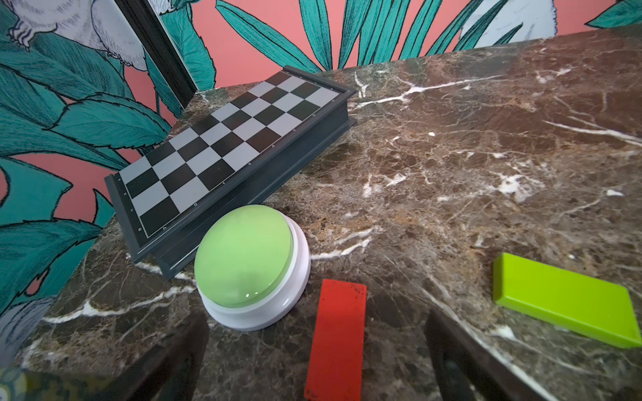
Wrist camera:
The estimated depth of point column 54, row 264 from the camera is 23.8 centimetres.
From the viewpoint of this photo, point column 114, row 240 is 22.9 centimetres away.
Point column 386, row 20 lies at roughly 34.3 centimetres from the camera.
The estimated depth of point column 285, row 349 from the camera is 14.7 centimetres.
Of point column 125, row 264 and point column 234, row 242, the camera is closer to point column 234, row 242.
